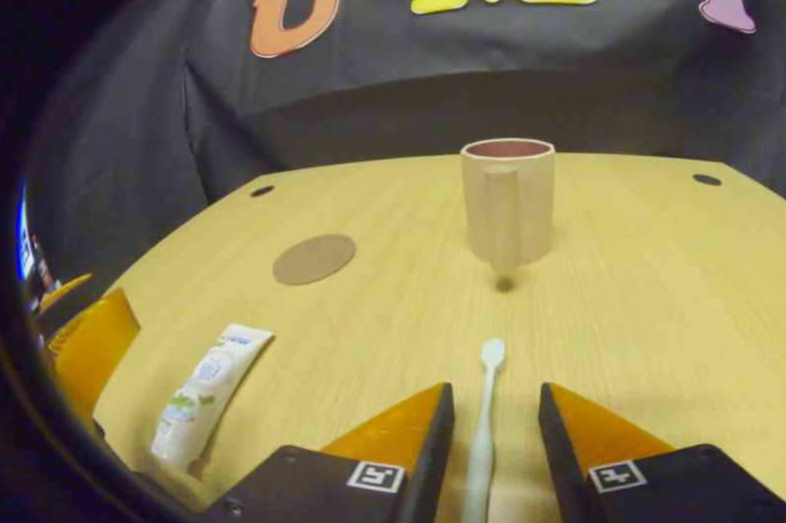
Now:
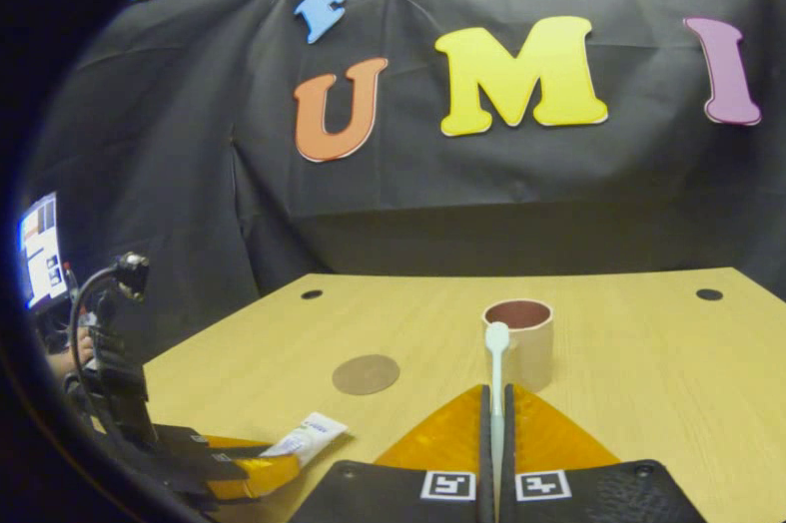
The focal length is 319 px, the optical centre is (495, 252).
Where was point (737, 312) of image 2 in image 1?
[739, 198]
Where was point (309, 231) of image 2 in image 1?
[260, 129]
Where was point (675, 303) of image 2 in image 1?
[673, 183]
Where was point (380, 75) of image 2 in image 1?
out of view
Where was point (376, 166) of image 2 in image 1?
[334, 48]
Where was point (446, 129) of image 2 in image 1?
[417, 7]
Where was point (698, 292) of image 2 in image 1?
[695, 177]
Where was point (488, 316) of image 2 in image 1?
[472, 152]
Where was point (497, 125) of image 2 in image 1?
[474, 2]
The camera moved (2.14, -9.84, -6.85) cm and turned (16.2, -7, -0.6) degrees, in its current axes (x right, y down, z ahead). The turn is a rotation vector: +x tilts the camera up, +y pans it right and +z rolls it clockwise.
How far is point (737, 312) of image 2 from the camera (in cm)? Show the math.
Match in image 1: (739, 198)
Lens distortion: too large to triangulate
Estimated depth ≈ 42.4 cm
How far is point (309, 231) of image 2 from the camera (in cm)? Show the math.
Match in image 1: (260, 129)
Lens distortion: too large to triangulate
Estimated depth ≈ 78.3 cm
